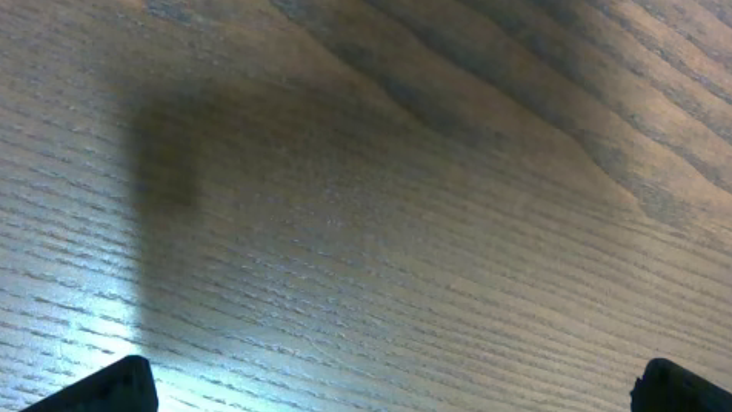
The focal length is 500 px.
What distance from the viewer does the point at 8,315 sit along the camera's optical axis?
0.131 metres

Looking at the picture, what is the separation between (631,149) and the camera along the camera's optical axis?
16.1 centimetres

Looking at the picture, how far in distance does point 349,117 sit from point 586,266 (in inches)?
3.63

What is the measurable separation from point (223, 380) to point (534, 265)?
0.330 feet

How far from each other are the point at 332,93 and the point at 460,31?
42mm

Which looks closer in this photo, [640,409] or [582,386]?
[640,409]

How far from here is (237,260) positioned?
0.141 metres

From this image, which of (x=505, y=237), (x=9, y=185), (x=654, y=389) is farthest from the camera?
(x=505, y=237)

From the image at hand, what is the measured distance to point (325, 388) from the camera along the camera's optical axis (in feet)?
0.489

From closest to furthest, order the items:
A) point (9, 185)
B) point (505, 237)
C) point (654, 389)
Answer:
point (654, 389) < point (9, 185) < point (505, 237)

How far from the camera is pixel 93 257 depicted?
0.134 metres

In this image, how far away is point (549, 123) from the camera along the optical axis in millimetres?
155

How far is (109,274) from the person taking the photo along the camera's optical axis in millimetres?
135

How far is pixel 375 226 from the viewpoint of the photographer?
0.484 ft

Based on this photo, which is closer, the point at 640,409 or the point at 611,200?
the point at 640,409

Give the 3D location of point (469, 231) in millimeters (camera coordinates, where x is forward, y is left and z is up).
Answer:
(153, -32, -8)

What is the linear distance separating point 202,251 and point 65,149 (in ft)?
0.139

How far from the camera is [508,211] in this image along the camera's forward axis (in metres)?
0.155

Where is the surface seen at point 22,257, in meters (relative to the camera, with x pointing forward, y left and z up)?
(0.131, 0.087, -0.013)

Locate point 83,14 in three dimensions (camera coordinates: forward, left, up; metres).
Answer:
(0.128, 0.070, 0.048)

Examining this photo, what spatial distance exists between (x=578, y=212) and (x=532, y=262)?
0.022 metres

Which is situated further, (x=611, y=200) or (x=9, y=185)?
(x=611, y=200)

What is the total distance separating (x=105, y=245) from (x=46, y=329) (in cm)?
2.7
